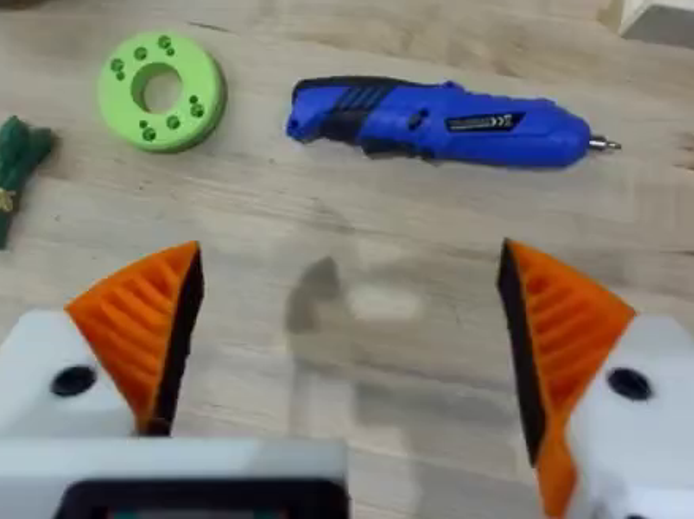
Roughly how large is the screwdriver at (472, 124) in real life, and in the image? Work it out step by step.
True size ≈ 20.1 cm
Opposite edges: (290, 109), (592, 134)
Size in pixels = √((592 - 290)² + (134 - 109)²) = 303 px
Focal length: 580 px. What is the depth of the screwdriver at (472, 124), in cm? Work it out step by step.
Distance from the camera = focal length × true size / size in pixels = 580 × 20.1 / 303 = 38.5 cm
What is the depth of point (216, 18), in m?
0.440
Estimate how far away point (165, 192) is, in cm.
42.9
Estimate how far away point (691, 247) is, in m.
0.407
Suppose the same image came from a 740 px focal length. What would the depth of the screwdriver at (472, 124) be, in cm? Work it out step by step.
Distance from the camera = focal length × true size / size in pixels = 740 × 20.1 / 303 = 49.1 cm
